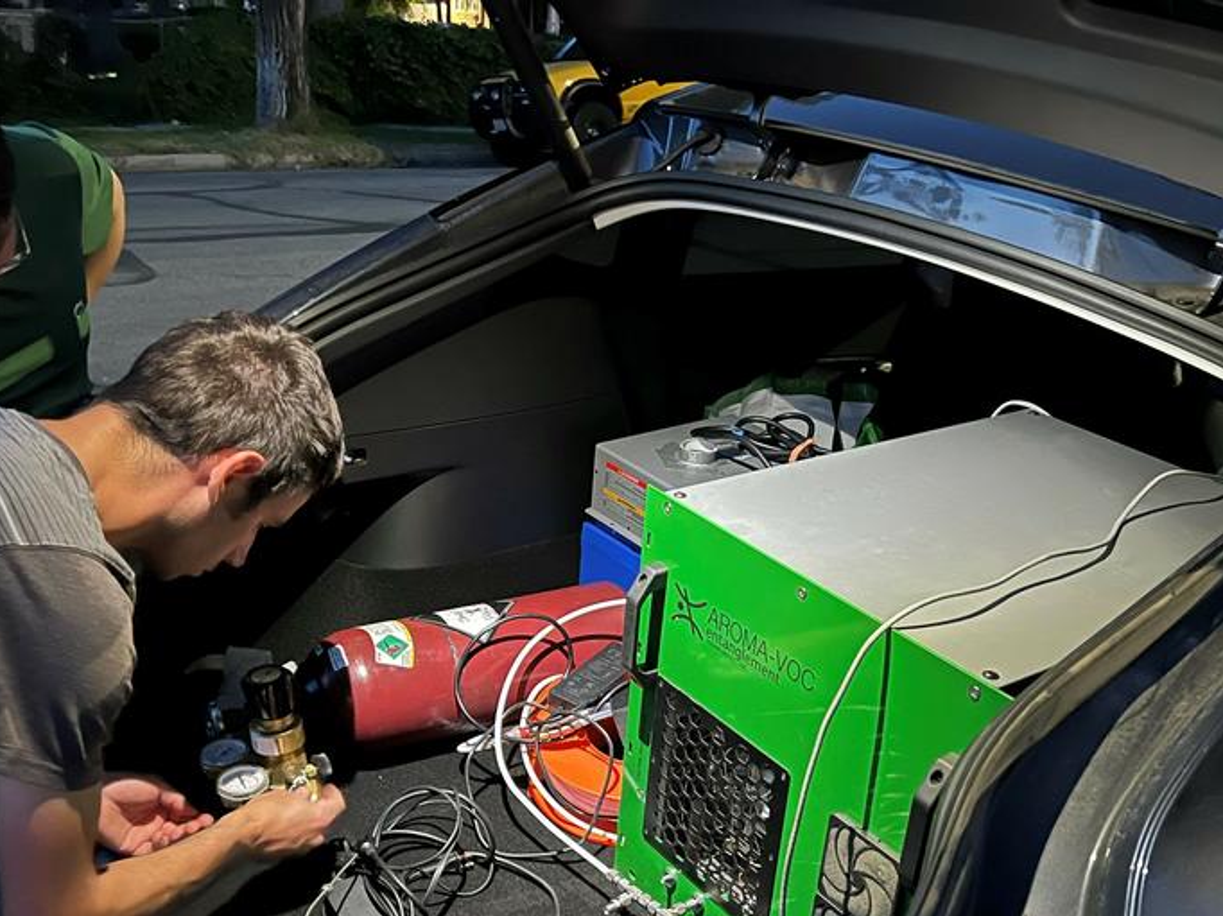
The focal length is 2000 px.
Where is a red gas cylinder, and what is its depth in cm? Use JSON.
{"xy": [429, 658], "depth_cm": 239.0}
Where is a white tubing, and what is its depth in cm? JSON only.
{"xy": [501, 737], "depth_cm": 229.4}
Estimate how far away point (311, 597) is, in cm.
248.6
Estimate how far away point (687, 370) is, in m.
2.646
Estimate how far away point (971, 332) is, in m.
2.653
